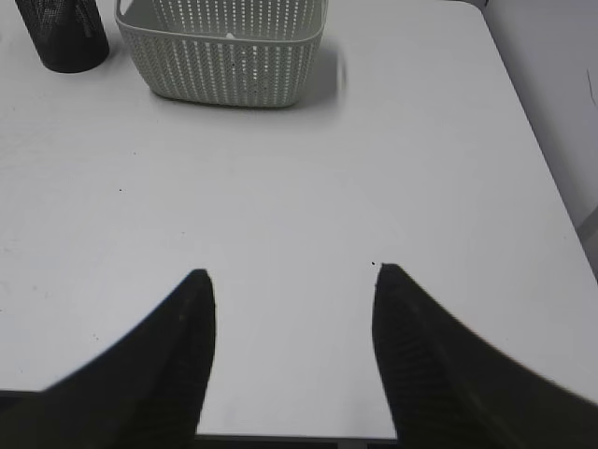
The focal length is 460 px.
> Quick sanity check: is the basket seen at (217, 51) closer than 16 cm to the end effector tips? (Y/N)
N.
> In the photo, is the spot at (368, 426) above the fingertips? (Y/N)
N.
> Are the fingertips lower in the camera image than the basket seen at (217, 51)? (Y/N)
Y.
